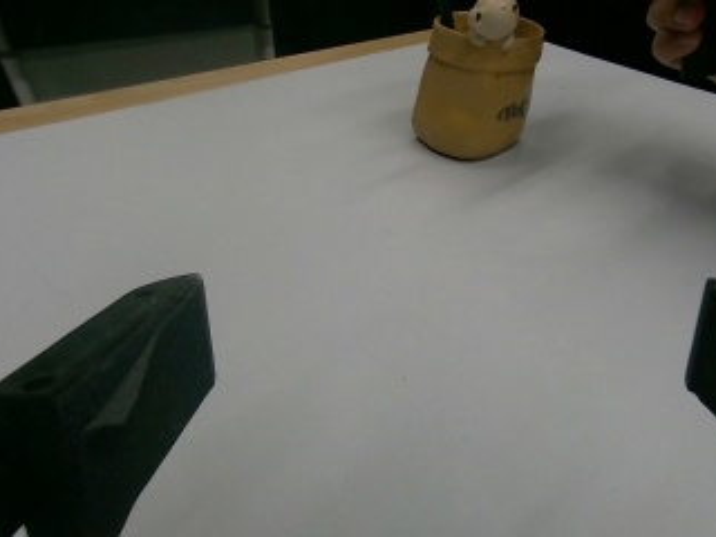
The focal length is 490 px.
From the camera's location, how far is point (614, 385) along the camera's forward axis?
189 mm

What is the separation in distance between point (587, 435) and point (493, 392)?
0.121ft

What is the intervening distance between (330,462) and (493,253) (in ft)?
0.46

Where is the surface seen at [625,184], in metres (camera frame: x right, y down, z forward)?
(0.180, -0.057, 0.311)

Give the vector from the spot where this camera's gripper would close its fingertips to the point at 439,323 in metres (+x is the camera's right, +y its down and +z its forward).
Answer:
(0.017, 0.017, 0.102)

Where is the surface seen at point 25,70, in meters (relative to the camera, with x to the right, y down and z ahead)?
(-0.921, -0.553, 1.434)

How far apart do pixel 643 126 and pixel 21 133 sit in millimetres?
466

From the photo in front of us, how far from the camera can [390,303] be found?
0.22 meters

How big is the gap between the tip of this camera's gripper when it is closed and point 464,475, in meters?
0.08

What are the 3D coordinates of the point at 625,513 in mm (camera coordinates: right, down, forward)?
(87, 80, 150)

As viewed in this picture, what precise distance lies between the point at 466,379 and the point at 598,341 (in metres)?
0.07

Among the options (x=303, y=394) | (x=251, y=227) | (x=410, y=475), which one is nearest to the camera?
(x=410, y=475)

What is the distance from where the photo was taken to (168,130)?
1.163 feet

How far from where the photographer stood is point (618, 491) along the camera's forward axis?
0.511 feet

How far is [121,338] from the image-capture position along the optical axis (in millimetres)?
66

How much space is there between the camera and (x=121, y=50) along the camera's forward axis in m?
1.55

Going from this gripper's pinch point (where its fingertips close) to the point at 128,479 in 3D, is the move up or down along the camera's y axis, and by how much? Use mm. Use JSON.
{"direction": "down", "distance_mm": 20}

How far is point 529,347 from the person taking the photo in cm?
20.4

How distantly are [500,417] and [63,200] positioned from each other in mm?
258

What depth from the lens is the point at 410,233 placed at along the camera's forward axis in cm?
26.5

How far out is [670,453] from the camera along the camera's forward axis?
166mm

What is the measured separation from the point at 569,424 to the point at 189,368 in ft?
0.49

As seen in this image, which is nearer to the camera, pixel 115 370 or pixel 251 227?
pixel 115 370

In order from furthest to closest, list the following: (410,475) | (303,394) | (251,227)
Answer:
(251,227) → (303,394) → (410,475)

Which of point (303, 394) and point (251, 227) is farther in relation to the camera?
point (251, 227)

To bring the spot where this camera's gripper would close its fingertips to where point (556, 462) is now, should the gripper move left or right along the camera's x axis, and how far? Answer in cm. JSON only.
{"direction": "right", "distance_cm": 5.0}
